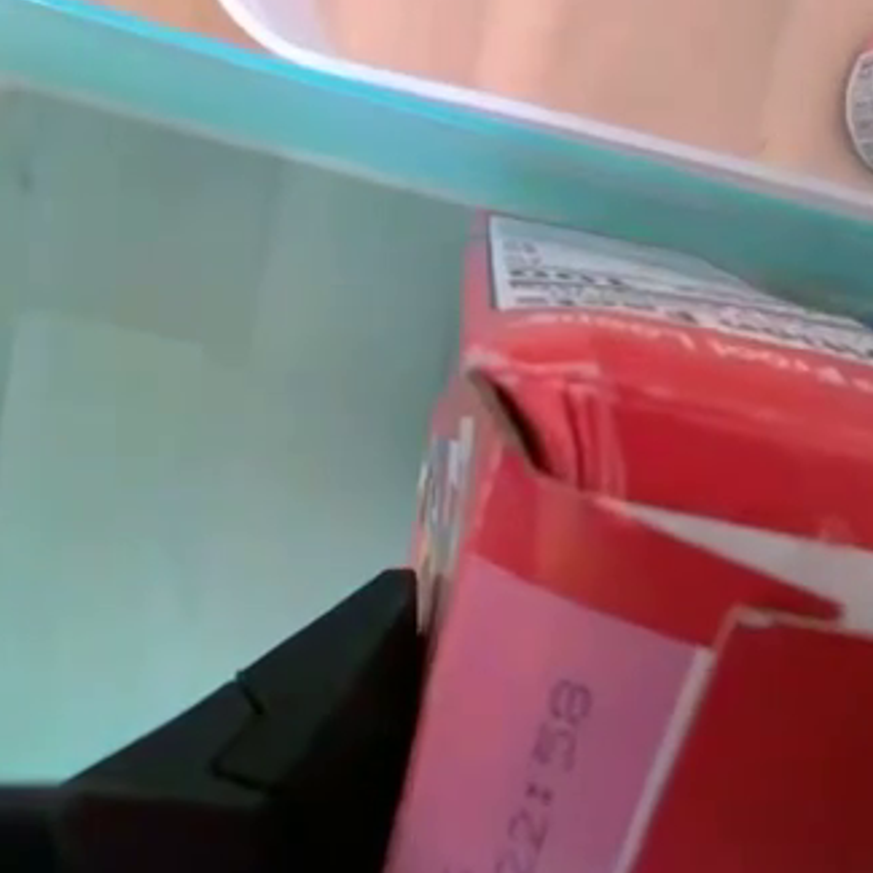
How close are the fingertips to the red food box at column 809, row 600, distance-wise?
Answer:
2.3 in away.
